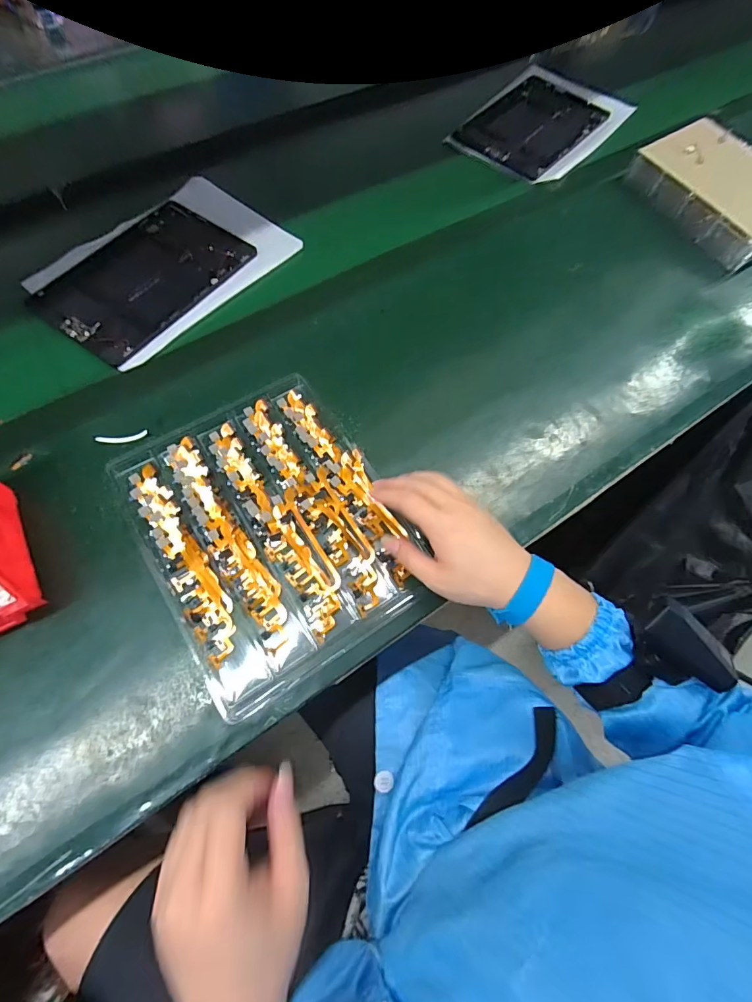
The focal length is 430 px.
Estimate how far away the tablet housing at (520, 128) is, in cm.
71.7
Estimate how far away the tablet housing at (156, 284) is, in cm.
53.4
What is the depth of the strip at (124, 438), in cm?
43.4
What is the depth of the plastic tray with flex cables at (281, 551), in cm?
41.4
